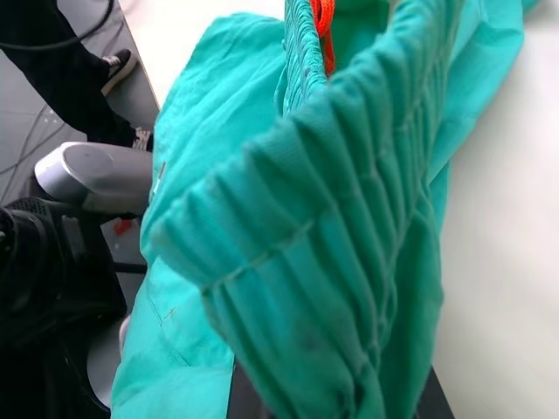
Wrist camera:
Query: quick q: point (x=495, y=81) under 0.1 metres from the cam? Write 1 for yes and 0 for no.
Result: 0
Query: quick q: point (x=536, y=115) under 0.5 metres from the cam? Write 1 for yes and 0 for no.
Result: 1
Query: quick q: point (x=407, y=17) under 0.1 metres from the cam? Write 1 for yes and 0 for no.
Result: 1
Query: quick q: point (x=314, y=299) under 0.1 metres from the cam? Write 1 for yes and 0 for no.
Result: 1
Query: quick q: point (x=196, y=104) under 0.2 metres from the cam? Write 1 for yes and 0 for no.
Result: 0
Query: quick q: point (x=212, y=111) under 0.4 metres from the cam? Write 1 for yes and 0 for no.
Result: 1
